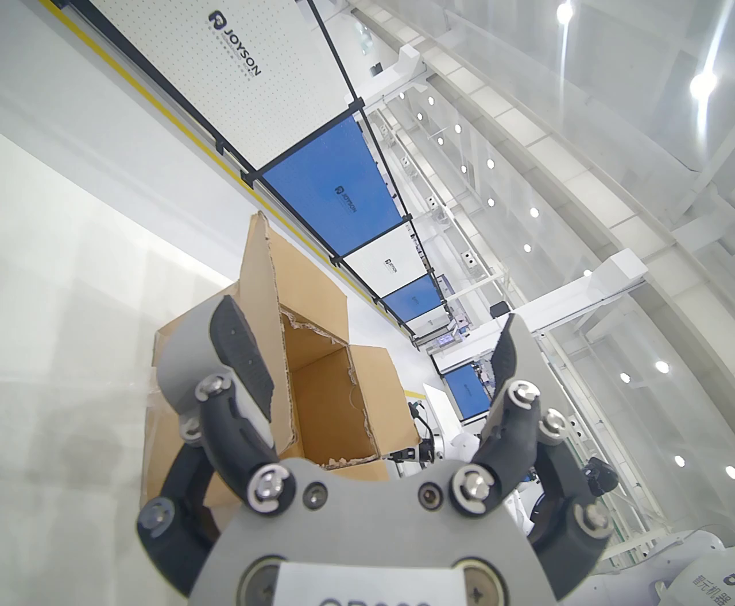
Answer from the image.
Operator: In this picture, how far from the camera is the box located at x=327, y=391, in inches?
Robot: roughly 22.3 inches
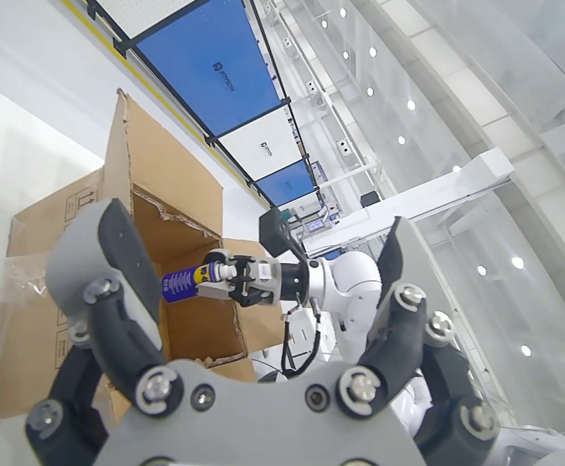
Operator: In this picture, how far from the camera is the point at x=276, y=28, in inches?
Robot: roughly 327.4 inches
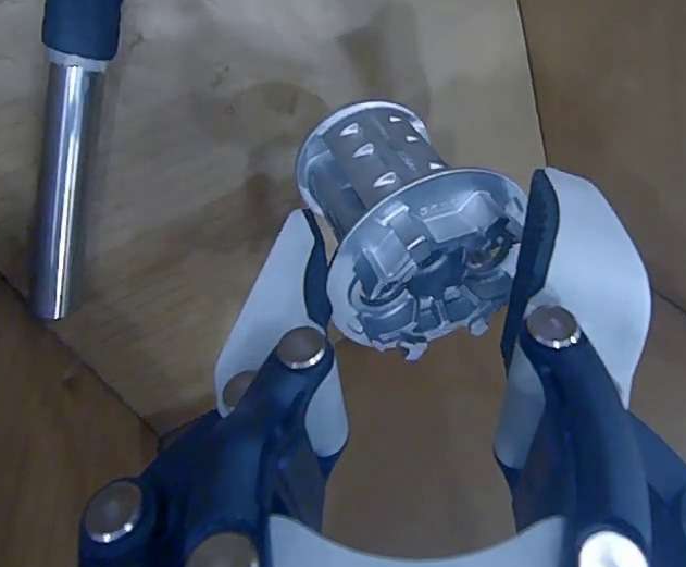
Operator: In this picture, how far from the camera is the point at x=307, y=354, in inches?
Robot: roughly 3.7 inches
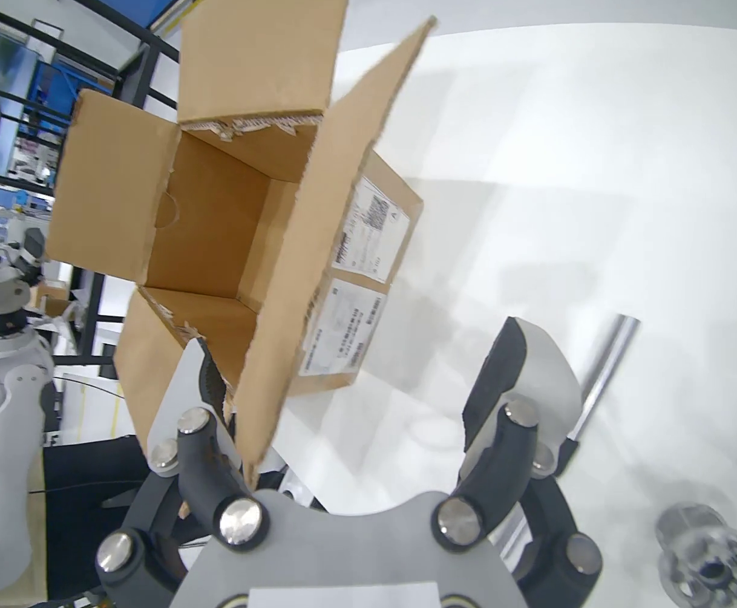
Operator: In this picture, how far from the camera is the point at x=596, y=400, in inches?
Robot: roughly 8.7 inches
